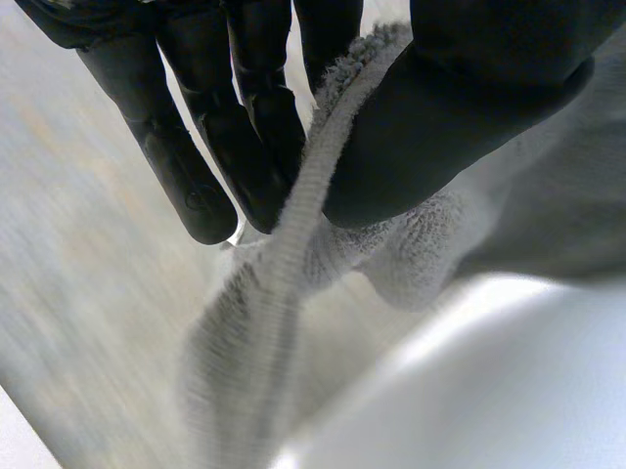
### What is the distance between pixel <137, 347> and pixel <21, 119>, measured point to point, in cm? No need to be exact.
37cm

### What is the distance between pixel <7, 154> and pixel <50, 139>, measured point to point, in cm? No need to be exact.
6cm

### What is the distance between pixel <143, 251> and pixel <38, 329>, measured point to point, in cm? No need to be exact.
17cm

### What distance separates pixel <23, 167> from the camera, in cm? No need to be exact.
55cm

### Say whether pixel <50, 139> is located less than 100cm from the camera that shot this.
yes

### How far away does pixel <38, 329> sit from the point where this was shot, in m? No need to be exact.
0.53m

